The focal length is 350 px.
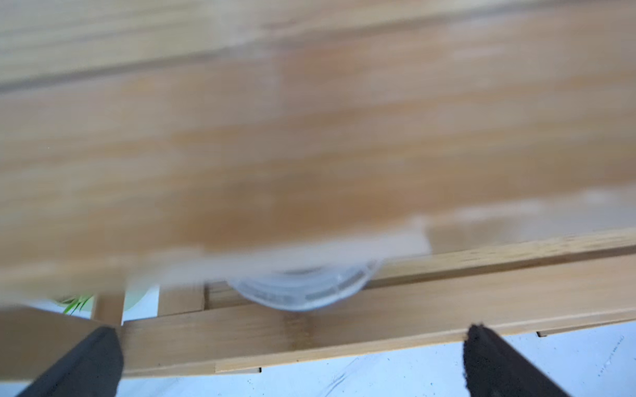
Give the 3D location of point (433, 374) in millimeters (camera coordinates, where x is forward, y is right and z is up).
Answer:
(441, 130, -185)

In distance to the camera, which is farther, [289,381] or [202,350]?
[289,381]

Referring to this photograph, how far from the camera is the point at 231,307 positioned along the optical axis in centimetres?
16.4

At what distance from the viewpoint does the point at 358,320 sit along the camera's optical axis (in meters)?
0.159

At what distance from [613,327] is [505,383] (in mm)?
478

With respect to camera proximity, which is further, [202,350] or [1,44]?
[202,350]

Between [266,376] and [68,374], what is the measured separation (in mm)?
407

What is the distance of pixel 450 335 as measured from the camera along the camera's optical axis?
0.161m

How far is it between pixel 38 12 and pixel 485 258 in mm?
178

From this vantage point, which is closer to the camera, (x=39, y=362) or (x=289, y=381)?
(x=39, y=362)

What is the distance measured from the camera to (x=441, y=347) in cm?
45.1

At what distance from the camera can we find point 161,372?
159 mm

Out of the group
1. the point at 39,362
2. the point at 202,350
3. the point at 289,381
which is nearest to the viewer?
the point at 39,362

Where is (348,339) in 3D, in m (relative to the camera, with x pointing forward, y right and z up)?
(0.157, 0.012, -0.054)

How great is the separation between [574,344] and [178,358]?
0.466 metres

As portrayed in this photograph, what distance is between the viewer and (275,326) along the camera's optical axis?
0.160 m

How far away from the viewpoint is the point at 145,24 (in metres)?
0.049

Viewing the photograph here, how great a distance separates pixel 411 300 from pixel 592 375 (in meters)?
0.403

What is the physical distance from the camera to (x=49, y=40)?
49 millimetres

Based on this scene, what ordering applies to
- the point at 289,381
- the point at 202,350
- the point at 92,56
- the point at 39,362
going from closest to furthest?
the point at 92,56 → the point at 39,362 → the point at 202,350 → the point at 289,381

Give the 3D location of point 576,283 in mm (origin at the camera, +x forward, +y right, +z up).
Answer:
(162, 108, -32)

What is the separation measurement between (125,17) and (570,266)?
0.614 ft

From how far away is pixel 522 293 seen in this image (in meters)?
0.161
